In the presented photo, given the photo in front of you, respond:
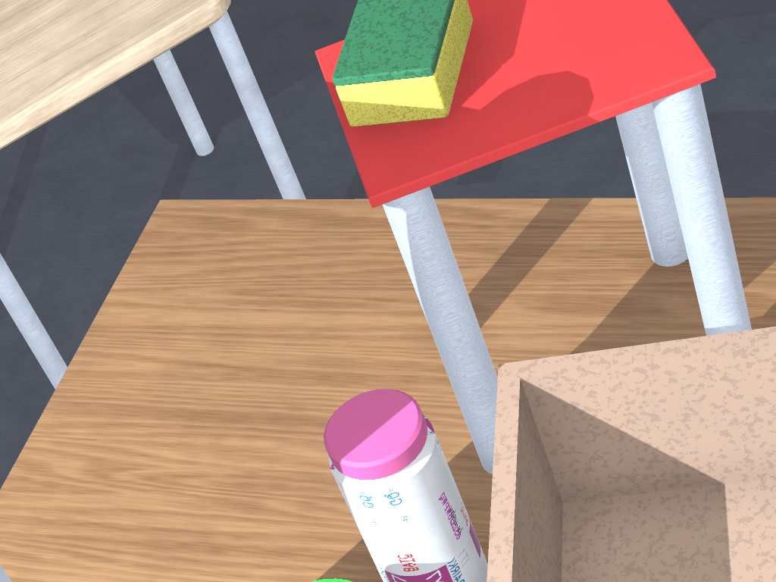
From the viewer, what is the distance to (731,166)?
2.346m

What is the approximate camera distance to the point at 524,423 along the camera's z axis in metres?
1.032

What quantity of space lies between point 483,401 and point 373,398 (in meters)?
0.112

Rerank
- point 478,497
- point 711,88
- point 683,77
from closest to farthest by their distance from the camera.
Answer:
point 683,77 < point 478,497 < point 711,88

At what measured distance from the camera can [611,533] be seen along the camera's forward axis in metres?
1.088

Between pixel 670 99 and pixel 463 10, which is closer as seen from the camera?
pixel 670 99

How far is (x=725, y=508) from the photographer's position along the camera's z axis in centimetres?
107.7

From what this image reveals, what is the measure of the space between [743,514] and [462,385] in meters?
0.186

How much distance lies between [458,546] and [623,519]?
0.115 m

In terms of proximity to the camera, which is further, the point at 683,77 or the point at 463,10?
the point at 463,10

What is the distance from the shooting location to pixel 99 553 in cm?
120.1

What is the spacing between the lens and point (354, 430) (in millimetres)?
1001

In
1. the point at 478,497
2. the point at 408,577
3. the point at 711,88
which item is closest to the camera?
the point at 408,577

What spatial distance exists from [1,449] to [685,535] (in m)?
1.459

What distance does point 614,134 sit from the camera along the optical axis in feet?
8.073

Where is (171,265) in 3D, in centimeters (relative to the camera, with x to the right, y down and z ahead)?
(-17.0, -2.0, 140.1)

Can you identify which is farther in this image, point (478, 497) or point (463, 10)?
point (478, 497)

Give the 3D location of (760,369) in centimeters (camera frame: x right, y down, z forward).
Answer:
(21.3, 4.5, 101.7)

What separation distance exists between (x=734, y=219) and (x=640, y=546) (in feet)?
0.950

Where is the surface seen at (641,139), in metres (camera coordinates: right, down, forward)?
(0.166, -0.099, 1.165)

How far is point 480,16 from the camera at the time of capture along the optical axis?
3.534 ft

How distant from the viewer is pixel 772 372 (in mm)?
1018

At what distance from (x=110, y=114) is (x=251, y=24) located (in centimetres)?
27.8
